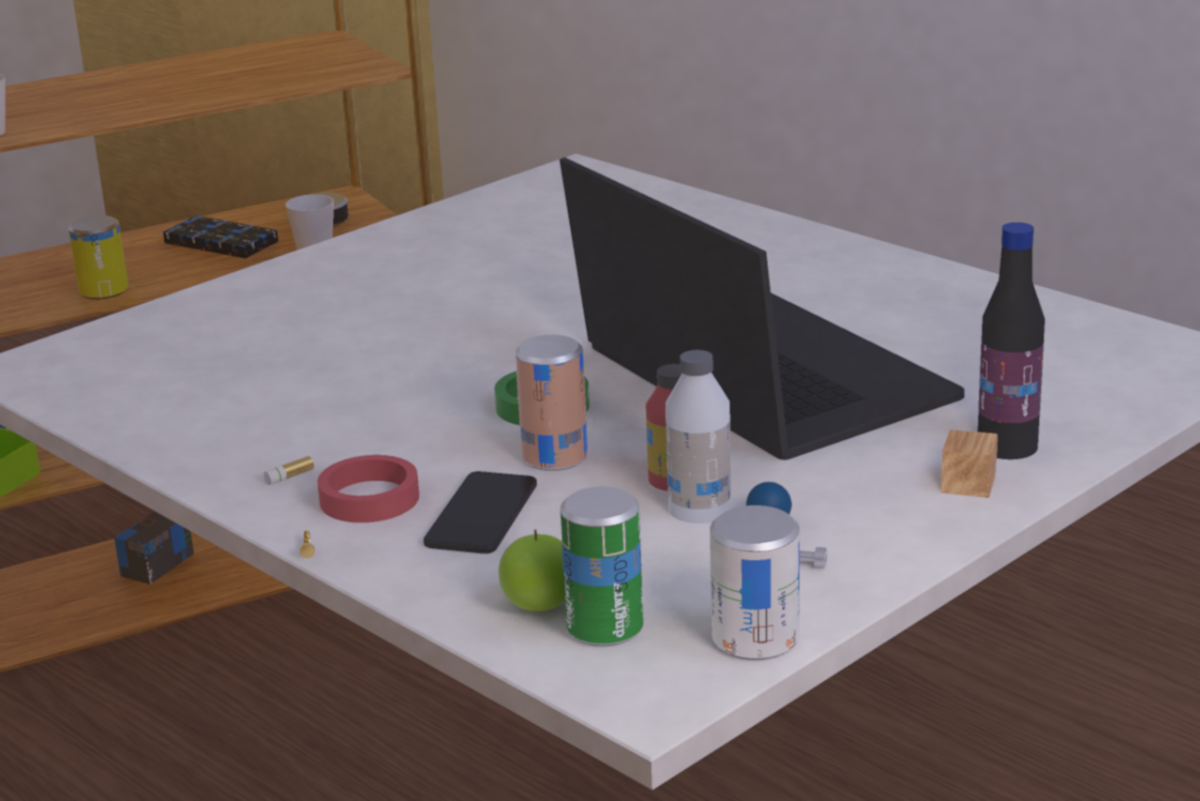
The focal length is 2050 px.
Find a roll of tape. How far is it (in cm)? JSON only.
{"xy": [372, 503], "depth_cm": 193.8}
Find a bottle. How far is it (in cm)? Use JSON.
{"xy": [697, 443], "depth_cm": 188.2}
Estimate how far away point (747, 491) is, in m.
1.971
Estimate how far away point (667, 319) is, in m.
2.117
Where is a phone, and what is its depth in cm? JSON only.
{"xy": [480, 512], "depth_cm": 193.8}
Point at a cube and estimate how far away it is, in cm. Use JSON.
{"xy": [968, 463], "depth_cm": 193.1}
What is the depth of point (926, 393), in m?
2.126
